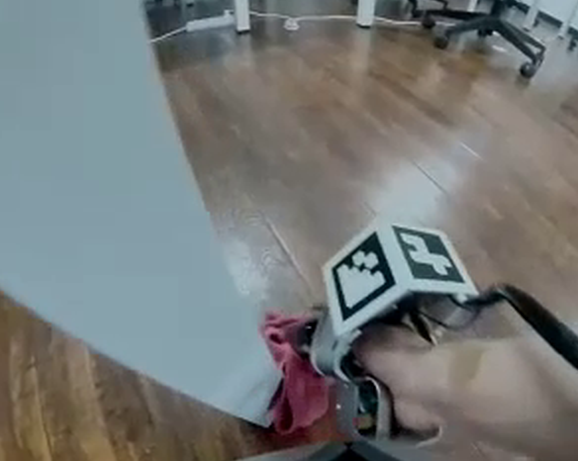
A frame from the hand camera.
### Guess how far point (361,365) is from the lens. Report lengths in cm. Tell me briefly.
It's roughly 19.8 centimetres from the lens.

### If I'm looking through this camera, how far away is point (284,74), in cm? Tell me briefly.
The camera is 92.9 centimetres from point (284,74).

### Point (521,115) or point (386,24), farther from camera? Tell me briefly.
The farther one is point (386,24).

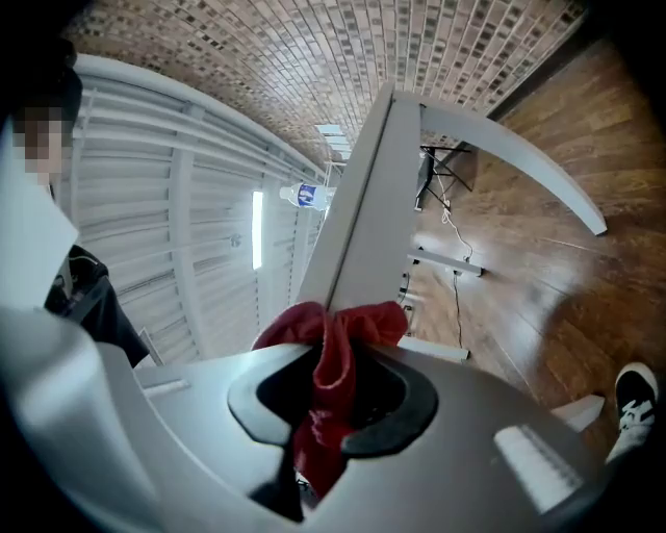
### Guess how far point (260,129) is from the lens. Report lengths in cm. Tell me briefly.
It's roughly 162.5 centimetres from the lens.

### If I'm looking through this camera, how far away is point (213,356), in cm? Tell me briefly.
The camera is 230.6 centimetres from point (213,356).

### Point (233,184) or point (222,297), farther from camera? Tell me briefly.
The farther one is point (222,297).

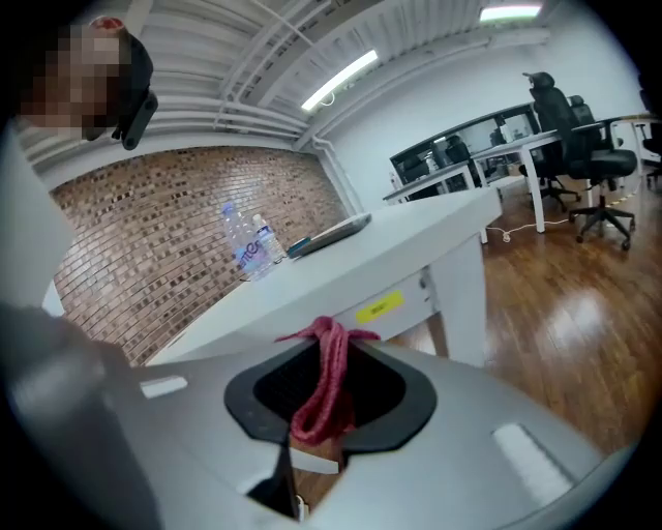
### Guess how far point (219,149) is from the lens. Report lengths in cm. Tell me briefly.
It's roughly 145.2 centimetres from the lens.

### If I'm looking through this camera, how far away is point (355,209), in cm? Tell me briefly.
The camera is 339.9 centimetres from point (355,209).

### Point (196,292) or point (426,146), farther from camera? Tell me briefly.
The farther one is point (426,146).

